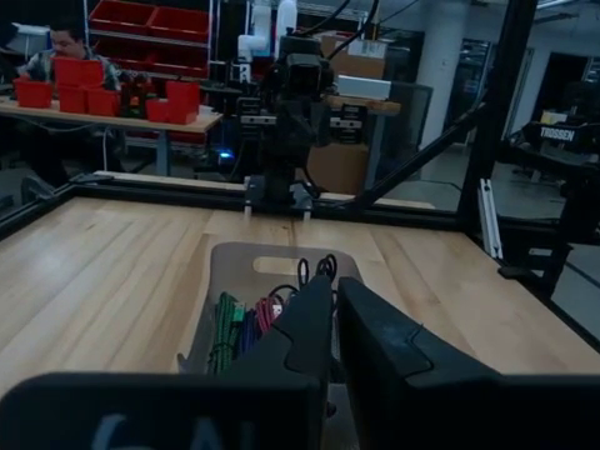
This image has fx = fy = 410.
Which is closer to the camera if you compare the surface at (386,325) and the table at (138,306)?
Closer: the surface at (386,325)
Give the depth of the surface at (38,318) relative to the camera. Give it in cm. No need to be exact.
Maybe 39 cm.
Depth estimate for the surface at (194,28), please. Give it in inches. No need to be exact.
Its depth is about 164 in.
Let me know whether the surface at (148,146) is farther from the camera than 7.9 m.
Nope.
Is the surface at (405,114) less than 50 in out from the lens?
Nope.
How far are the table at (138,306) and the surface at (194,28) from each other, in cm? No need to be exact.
~438 cm
